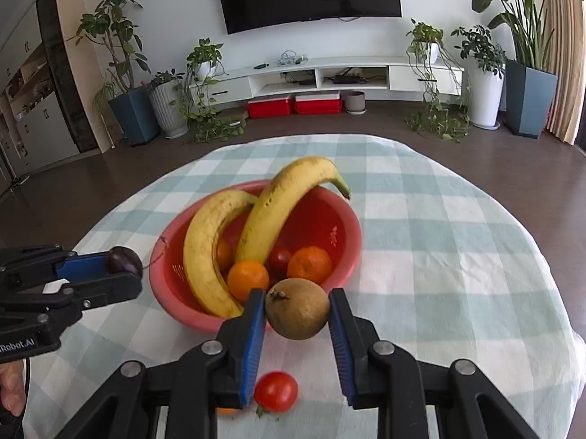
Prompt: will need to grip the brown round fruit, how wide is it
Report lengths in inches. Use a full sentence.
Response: The real width of the brown round fruit is roughly 1.0 inches.

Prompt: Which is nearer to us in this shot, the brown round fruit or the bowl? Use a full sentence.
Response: Of the brown round fruit and the bowl, the lower depth value goes to the brown round fruit.

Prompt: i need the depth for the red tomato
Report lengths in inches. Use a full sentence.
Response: The camera's distance to the red tomato comes out to 6.4 inches.

